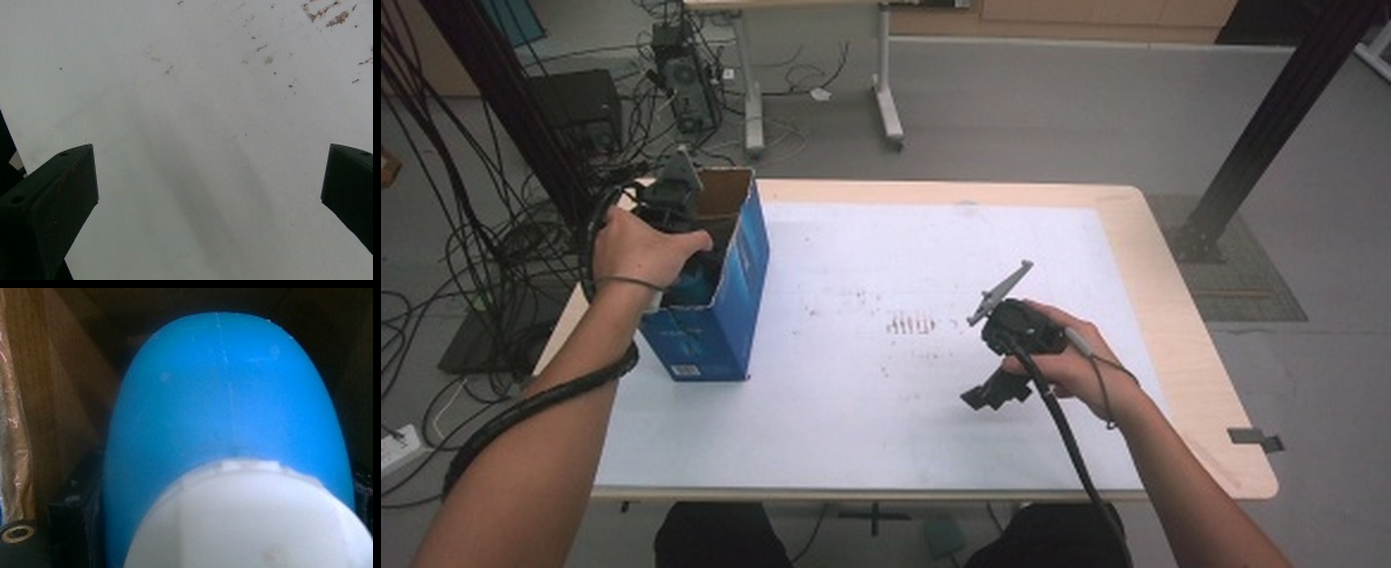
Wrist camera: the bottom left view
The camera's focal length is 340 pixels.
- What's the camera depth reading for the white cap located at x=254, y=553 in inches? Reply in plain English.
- The range from the camera to the white cap located at x=254, y=553 is 2.0 in.
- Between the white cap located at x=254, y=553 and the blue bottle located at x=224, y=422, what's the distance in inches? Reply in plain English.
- Going straight from the white cap located at x=254, y=553 to the blue bottle located at x=224, y=422 covers 1.0 in.
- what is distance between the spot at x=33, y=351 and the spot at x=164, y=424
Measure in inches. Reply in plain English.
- Going straight from the spot at x=33, y=351 to the spot at x=164, y=424 covers 1.6 in.
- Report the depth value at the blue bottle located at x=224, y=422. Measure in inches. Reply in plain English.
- Measured from the camera, the blue bottle located at x=224, y=422 is 2.6 in away.
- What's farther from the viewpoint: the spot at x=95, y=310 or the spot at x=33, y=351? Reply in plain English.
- Seen from the camera, of the spot at x=95, y=310 and the spot at x=33, y=351 the further one is the spot at x=95, y=310.
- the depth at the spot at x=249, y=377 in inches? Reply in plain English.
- The spot at x=249, y=377 is at a depth of 2.7 in.
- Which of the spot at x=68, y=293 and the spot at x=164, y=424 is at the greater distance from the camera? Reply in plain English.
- Checking the spot at x=68, y=293 against the spot at x=164, y=424, the farther from the camera turns out to be the spot at x=68, y=293.
